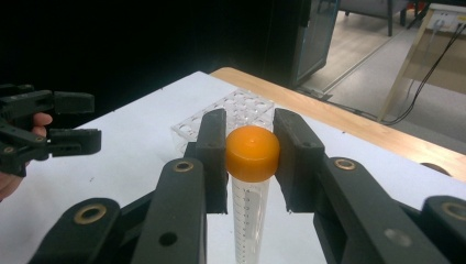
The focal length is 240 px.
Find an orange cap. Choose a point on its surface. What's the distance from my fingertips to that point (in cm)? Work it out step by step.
Where the fingertips would meet: pixel (251, 145), depth: about 11.2 cm
Orange cap: pixel (253, 145), depth: about 9.0 cm
Ahead = object depth - fingertip depth = 9.0 - 11.2 = -2.2 cm
Right of the fingertips: about -0.1 cm
Down from the fingertips: about -0.1 cm
Straight-line distance = sqrt(ahead^2 + right^2 + down^2) = sqrt((-2.2)^2 + (-0.1)^2 + (-0.1)^2) = 2.2 cm
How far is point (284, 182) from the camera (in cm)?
8.7
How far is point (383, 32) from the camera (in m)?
2.99
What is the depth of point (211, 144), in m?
0.07
